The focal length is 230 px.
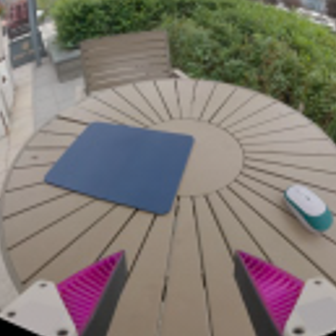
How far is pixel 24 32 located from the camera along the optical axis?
10.806ft

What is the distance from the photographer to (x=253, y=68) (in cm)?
187.3

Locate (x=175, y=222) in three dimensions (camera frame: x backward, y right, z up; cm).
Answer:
(-34.9, 1.2, -8.5)

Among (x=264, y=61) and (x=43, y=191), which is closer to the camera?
(x=43, y=191)

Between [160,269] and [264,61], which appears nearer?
[160,269]

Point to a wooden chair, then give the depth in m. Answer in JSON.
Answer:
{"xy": [129, 58], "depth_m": 1.066}

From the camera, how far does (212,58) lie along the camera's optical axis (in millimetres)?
2264

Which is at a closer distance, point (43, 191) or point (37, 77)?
point (43, 191)

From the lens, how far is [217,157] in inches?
17.79

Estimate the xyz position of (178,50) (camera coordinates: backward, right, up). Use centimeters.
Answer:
(-247.3, 10.7, 140.1)

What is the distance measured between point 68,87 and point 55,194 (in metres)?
2.547

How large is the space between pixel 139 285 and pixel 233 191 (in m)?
0.223

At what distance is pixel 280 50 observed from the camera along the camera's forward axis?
164.7cm

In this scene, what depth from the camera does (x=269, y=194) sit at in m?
0.377

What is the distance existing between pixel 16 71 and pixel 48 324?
4906 millimetres

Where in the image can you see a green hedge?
(282, 40)

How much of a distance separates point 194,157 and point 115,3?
3.327 m

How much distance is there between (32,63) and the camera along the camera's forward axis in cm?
364.2

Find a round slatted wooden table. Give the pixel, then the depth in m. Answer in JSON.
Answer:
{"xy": [204, 230], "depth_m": 0.330}

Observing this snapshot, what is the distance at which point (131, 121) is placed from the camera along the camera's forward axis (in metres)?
0.555
